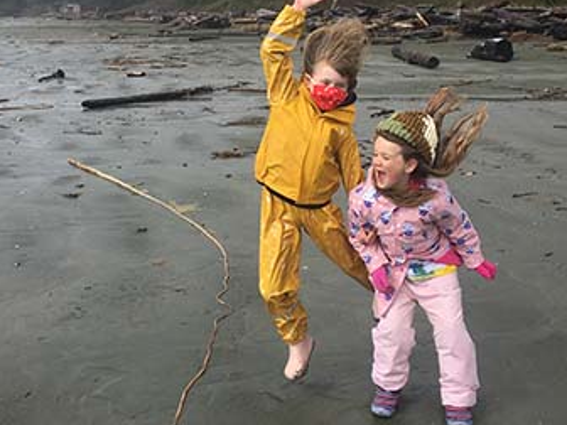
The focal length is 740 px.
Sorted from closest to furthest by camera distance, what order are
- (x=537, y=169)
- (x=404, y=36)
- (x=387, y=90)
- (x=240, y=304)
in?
(x=240, y=304)
(x=537, y=169)
(x=387, y=90)
(x=404, y=36)

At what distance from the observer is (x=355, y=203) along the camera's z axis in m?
2.87

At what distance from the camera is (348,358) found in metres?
3.39

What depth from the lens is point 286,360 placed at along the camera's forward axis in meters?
3.37

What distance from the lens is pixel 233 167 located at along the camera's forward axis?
22.5 feet

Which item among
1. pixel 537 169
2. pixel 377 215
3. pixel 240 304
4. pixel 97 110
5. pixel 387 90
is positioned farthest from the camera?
pixel 387 90

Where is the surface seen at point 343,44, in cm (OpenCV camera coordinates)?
(23, -66, 289)

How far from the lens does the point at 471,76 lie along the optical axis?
570 inches

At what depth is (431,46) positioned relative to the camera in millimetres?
22512

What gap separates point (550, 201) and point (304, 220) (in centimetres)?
318

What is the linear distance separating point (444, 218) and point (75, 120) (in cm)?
767

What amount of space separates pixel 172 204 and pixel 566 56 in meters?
14.5

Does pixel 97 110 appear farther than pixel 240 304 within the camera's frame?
Yes

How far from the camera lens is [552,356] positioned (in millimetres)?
3354

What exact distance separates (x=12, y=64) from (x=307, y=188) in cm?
1775

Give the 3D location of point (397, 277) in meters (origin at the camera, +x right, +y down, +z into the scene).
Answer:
(0.44, 0.25, 2.86)

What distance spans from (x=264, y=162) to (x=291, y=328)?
27.9 inches

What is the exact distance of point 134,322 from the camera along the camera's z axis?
3.70 metres

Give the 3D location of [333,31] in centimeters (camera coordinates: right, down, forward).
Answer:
(20, -72, 293)

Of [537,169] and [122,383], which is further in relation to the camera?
[537,169]

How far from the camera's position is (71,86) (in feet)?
44.4

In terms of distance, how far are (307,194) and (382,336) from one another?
25.1 inches

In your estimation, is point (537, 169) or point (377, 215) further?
point (537, 169)
